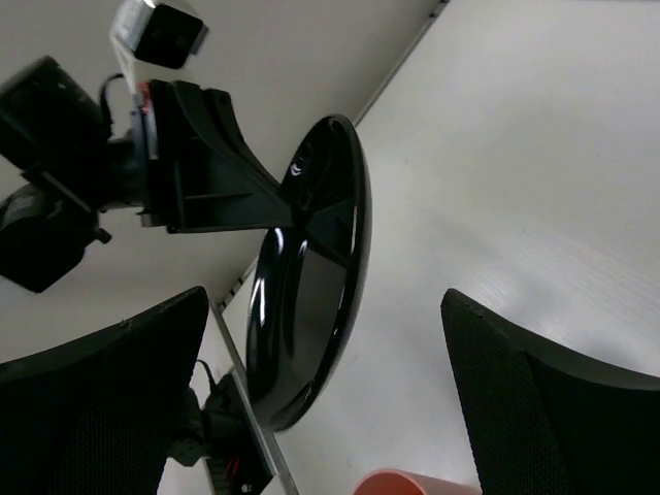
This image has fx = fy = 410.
sensor-to-spot at pixel column 564, row 436 distance ... 6.6 cm
further back: the spot at pixel column 589, row 340 or the spot at pixel column 469, row 92 ... the spot at pixel column 469, row 92
depth to the spot at pixel column 476, row 383 ... 10.8 cm
the spot at pixel column 208, row 250 depth (from camera) ... 76.1 cm
the spot at pixel column 330, row 286 depth estimate ... 18.6 cm
camera depth of the spot at pixel column 393, row 475 ... 29.9 cm
